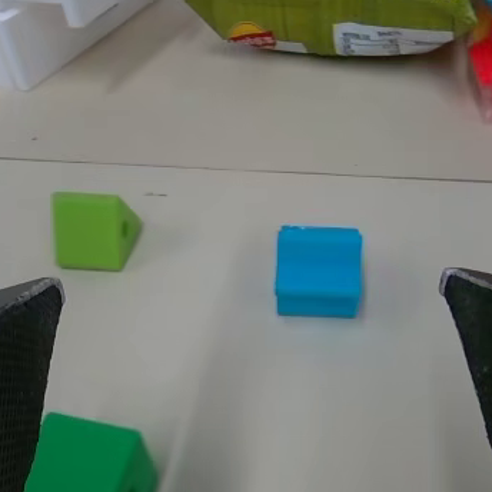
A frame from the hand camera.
how wide would u say the blue block @ <321, 271> is
No need to be exact. Reply in plain English. Answer: In reality, the blue block @ <321, 271> is 1 inch wide.
Distance of the blue block @ <321, 271> from the lens? No need to be exact. Reply in plain English. Answer: Seen from the camera, the blue block @ <321, 271> lies at a depth of 8 inches.
Not the pixel distance, the real one: how far is the blue block @ <321, 271> from the dark green block @ <87, 488>? No need to be exact. Reply in plain English. Answer: In the real scene, the blue block @ <321, 271> and the dark green block @ <87, 488> are separated by 4 inches, point to point.
